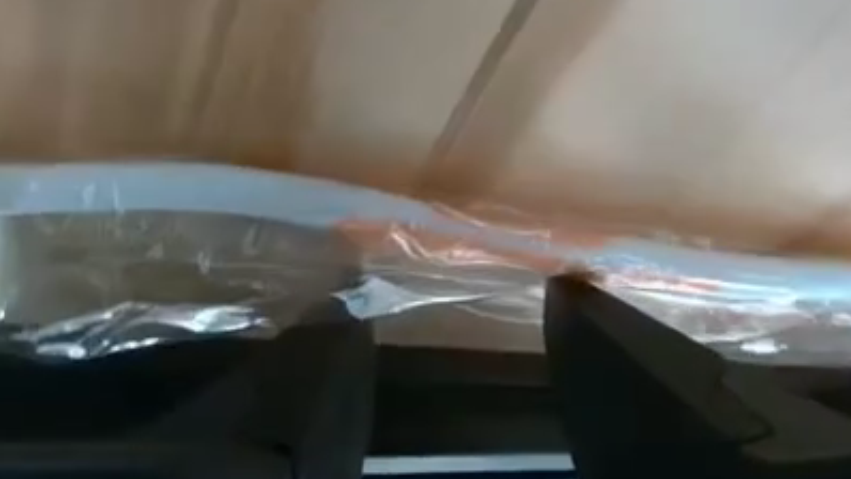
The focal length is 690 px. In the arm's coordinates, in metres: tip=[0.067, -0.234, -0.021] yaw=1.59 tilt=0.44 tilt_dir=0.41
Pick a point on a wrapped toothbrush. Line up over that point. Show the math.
Wrapped toothbrush: pixel (334, 268)
Spot straight below the gripper: (466, 304)
Offset right in the image ≈ -0.020 m
Offset up in the image ≈ 0.014 m
Image right, in the arm's axes = (cos(yaw), sin(yaw)) = (cos(1.59), sin(1.59)) = (-0.019, 1.000)
Image up, in the arm's axes = (-sin(yaw), cos(yaw)) = (-1.000, -0.019)
Move = offset right × image right + offset up × image up = -0.020 × (-0.019, 1.000) + 0.014 × (-1.000, -0.019) = (-0.014, -0.020) m
Goal = tip + move = (0.067, -0.234) + (-0.014, -0.020) = (0.053, -0.254) m
Distance to move = √((-0.014)² + (-0.020)²) = 0.024 m
Lined up to begin with (within 0.02 m)? 0.024 ≥ 0.02, so no
